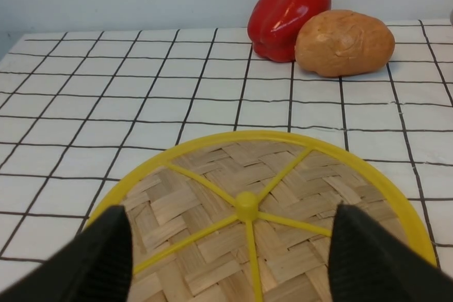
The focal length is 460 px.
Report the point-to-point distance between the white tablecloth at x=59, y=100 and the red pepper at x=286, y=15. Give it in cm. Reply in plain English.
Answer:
The distance from the white tablecloth to the red pepper is 24.1 cm.
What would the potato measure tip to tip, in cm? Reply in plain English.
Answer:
The estimate for the length of the potato is 9.3 cm.
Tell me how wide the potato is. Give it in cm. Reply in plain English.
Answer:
The potato is approximately 6.2 cm in width.
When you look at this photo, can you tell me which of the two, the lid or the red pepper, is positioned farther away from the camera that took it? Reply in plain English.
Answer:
Comparing how far the lid and the red pepper are from the camera, the farther is the red pepper.
